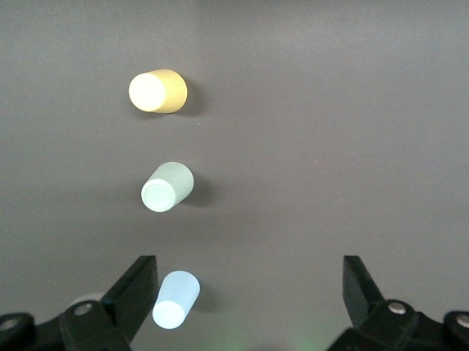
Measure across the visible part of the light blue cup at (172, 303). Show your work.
Physical size ≈ 10.4 cm
Edges: (161, 326), (188, 273)
Size in pixels = sqrt((188 - 161)^2 + (326 - 273)^2) = 59 px
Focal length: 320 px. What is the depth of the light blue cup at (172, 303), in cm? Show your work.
Distance = focal length * physical size / size in pixels = 320 * 10.4 / 59 = 56.4 cm
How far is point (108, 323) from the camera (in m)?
0.101
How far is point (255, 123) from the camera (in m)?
0.567
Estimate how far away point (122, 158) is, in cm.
58.3
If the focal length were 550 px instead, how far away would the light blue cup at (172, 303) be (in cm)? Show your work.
Distance = focal length * physical size / size in pixels = 550 * 10.4 / 59 = 96.9 cm
